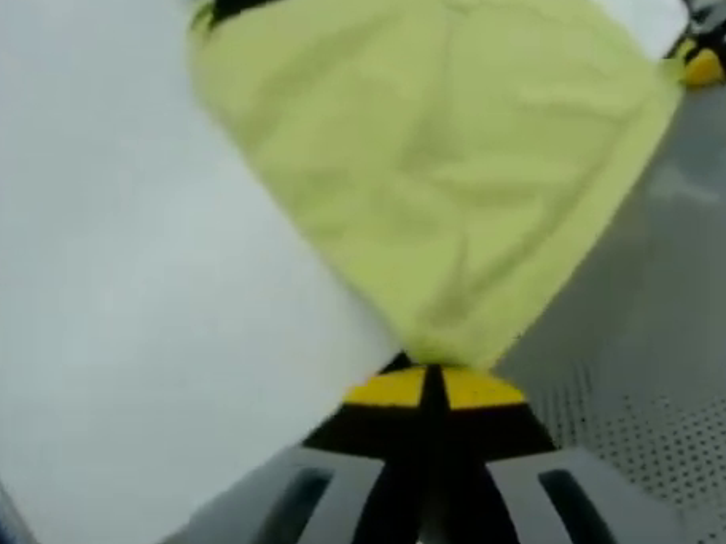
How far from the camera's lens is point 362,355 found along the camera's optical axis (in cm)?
13.5

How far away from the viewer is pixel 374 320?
0.452ft

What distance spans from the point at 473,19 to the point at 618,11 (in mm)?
240

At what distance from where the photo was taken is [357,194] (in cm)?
13.8

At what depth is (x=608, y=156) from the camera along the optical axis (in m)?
0.16

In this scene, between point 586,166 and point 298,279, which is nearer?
point 298,279

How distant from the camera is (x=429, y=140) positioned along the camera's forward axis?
0.478 ft

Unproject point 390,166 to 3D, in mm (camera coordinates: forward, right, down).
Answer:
(141, 11, -46)

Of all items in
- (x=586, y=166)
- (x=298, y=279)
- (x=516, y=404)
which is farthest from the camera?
(x=586, y=166)

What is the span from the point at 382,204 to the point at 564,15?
23.9cm

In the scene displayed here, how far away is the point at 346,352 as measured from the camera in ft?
0.44

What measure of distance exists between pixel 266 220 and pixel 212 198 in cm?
2.8

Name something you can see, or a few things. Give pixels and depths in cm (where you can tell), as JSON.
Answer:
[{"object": "yellow garment", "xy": [443, 126], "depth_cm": 14.8}, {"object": "white table", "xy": [85, 269]}]

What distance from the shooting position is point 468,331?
0.442ft

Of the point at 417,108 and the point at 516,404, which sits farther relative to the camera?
the point at 417,108

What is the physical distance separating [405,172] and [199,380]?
0.414ft

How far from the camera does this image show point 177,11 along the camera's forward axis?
0.462 feet

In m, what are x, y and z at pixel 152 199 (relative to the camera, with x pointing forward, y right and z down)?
(0.131, -0.098, -0.028)
